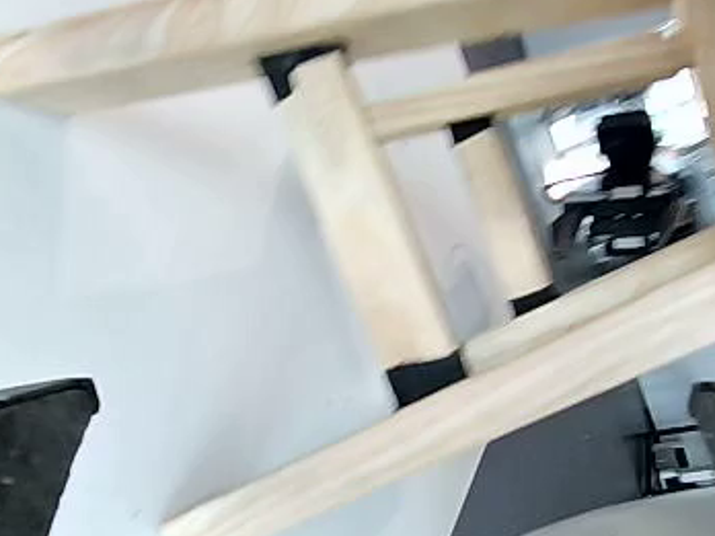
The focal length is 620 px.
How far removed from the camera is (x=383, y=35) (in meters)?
0.193

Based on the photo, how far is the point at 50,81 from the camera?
21.5cm

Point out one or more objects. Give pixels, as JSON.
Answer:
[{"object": "crossbar", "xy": [364, 231]}]

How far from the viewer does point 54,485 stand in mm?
88

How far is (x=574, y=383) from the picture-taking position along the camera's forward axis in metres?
0.168

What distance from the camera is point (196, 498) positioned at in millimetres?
241

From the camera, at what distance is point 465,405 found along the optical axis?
180 millimetres

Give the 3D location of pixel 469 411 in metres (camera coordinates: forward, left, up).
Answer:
(0.179, -0.033, -0.043)

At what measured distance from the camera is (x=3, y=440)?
0.252ft

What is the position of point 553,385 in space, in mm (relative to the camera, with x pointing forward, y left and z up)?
(170, -56, -33)

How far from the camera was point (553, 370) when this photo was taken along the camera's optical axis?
171 mm
